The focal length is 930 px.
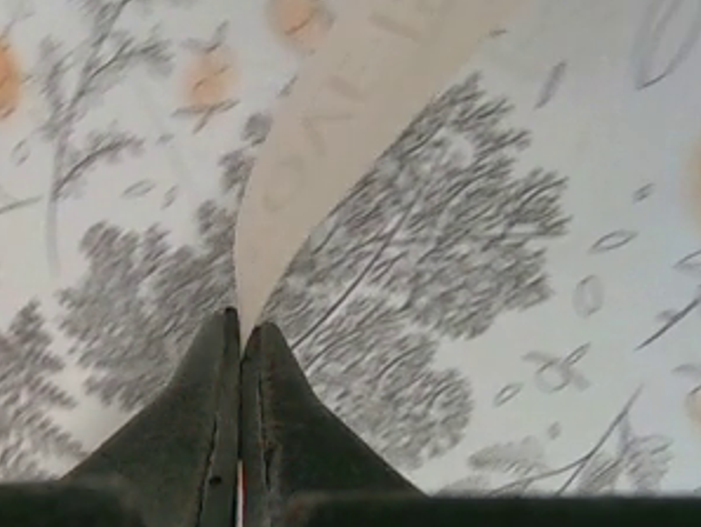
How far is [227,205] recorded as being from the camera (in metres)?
0.217

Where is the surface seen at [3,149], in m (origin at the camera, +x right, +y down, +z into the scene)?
(-0.094, -0.031, 0.241)

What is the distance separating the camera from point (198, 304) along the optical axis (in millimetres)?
231

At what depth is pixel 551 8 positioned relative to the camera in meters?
0.172

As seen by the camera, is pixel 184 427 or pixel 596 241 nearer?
pixel 184 427

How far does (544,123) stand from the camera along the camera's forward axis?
179 mm

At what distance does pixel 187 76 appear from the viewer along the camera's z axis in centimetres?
20.9

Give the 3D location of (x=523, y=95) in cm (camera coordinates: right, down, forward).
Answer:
(3.3, -3.2, 17.9)

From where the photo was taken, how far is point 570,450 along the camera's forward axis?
0.201 m

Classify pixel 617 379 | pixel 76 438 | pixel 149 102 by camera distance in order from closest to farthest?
pixel 617 379
pixel 149 102
pixel 76 438

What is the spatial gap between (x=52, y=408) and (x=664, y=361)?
0.171m

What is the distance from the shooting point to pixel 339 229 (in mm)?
206

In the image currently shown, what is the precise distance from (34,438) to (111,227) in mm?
83

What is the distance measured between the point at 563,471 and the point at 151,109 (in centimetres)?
12.3

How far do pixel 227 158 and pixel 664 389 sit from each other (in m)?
0.104

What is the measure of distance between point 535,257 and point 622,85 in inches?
1.49

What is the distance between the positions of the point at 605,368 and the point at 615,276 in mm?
20

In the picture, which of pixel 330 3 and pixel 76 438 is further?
pixel 76 438

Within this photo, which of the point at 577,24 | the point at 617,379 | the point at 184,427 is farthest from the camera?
the point at 617,379

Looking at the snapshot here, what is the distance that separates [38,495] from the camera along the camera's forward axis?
0.113ft

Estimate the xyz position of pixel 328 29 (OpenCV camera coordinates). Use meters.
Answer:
(-0.005, -0.048, 0.190)

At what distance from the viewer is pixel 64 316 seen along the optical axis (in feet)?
0.829

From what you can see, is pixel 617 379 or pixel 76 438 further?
pixel 76 438
